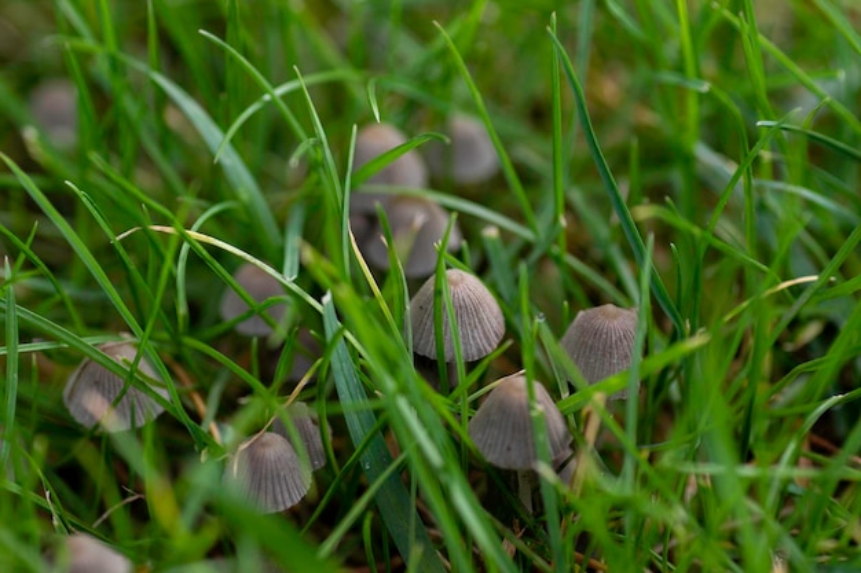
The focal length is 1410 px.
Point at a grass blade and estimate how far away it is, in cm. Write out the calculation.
Pixel: (615, 190)
Edges: (549, 30), (678, 333)
Span in the image = sqrt((678 - 549)^2 + (333 - 30)^2) = 329 px
Actual span: about 5.6 cm
Depth = focal length * actual span / span in the image = 1410 * 5.6 / 329 = 24.0 cm
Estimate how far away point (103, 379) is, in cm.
24.1
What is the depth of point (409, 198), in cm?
28.5
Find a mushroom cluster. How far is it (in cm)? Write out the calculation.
Pixel: (278, 461)
Edges: (246, 499), (315, 417)
Span in the image = sqrt((315 - 246)^2 + (499 - 417)^2) = 107 px
Actual span: about 1.7 cm
Depth = focal length * actual span / span in the image = 1410 * 1.7 / 107 = 22.4 cm
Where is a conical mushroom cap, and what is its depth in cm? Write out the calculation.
Pixel: (107, 389)
Edges: (63, 392), (167, 393)
Span in the image = sqrt((167 - 63)^2 + (393 - 392)^2) = 104 px
Actual span: about 1.8 cm
Depth = focal length * actual span / span in the image = 1410 * 1.8 / 104 = 24.4 cm
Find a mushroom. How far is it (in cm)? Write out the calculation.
Pixel: (516, 429)
Edges: (508, 377), (531, 507)
Span in the image = sqrt((531 - 508)^2 + (507 - 377)^2) = 132 px
Actual span: about 2.0 cm
Depth = focal length * actual span / span in the image = 1410 * 2.0 / 132 = 21.4 cm
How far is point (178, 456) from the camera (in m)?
0.263
